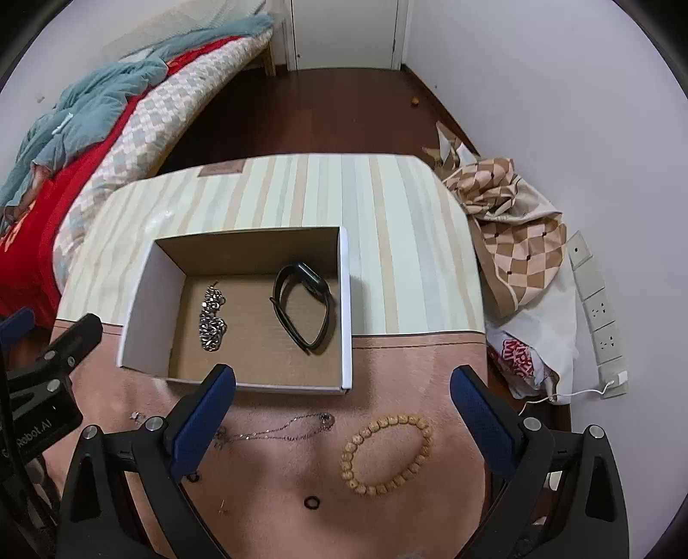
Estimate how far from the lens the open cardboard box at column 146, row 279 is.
185 mm
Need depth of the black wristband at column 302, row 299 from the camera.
245 mm
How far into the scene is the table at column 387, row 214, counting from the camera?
292 mm
